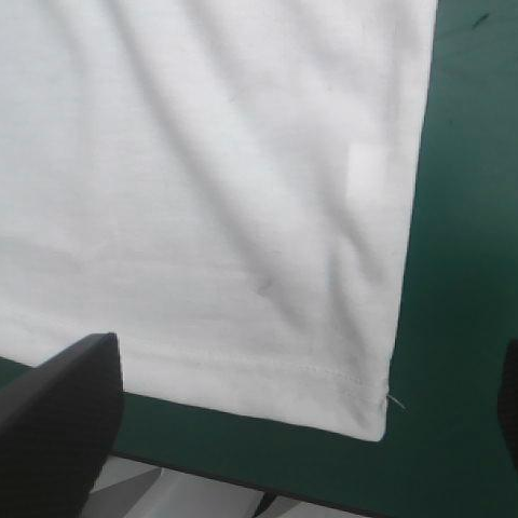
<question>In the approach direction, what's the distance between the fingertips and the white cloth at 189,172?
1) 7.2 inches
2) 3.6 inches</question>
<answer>2) 3.6 inches</answer>
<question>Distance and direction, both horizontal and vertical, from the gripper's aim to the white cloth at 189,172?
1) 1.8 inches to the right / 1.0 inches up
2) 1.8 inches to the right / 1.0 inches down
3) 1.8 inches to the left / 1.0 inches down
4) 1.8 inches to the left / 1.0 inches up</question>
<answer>4) 1.8 inches to the left / 1.0 inches up</answer>
